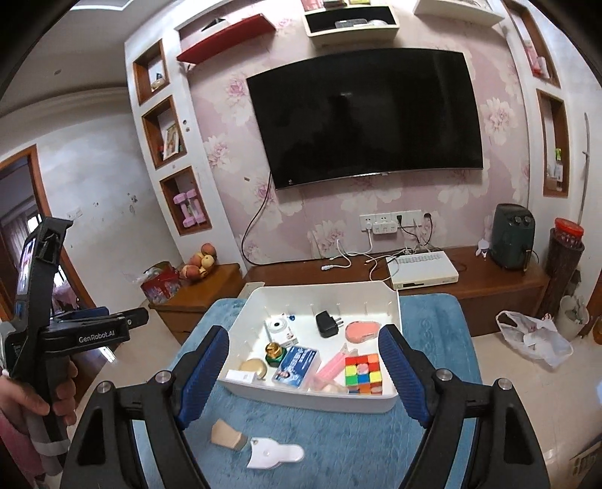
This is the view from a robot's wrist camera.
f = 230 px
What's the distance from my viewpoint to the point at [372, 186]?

roughly 1055 millimeters

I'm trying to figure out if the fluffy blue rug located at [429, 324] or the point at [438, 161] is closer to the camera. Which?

the fluffy blue rug located at [429, 324]

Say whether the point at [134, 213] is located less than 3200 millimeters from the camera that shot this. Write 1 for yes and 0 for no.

1

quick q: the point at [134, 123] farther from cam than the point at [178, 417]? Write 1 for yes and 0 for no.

1

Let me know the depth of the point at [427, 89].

roughly 683 millimeters

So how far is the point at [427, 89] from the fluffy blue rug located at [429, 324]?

roughly 966 millimeters

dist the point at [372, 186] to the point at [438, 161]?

roughly 354 millimeters

